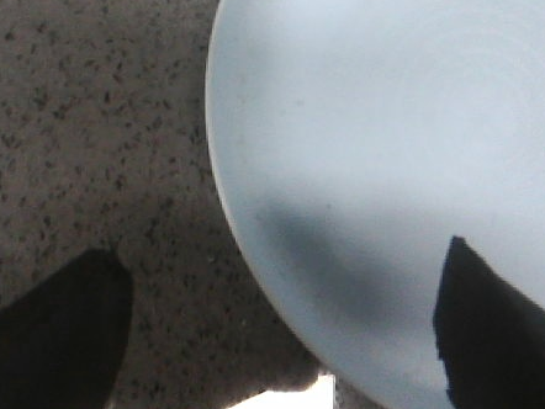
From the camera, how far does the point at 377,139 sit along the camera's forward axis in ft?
0.629

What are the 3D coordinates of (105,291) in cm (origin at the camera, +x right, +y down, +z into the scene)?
(-2.8, 1.4, 10.4)

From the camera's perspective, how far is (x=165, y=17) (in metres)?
0.186

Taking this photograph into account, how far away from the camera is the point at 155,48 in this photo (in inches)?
7.27

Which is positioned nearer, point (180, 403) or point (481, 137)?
point (180, 403)

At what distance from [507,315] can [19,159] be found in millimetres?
140

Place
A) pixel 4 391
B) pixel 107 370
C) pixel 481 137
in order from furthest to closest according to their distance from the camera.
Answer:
pixel 481 137
pixel 107 370
pixel 4 391

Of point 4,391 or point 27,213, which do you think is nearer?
point 4,391

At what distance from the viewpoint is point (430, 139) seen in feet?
0.637

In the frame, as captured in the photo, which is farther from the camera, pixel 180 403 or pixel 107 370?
pixel 180 403

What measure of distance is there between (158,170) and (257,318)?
53mm

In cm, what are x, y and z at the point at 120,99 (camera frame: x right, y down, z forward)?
(-4.6, -3.2, 18.2)

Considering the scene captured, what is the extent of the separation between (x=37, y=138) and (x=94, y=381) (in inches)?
3.86

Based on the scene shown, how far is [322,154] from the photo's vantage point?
189mm

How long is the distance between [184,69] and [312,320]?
85 millimetres

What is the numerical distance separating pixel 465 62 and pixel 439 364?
0.097 metres

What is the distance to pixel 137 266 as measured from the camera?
0.178m

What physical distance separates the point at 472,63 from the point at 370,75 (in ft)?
0.119

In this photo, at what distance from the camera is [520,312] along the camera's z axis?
0.091 metres

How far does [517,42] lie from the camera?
0.663ft

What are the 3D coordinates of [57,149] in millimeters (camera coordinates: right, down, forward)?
(-63, -16, 178)

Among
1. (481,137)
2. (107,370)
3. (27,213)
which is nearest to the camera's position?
(107,370)

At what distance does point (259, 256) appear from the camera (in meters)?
0.168
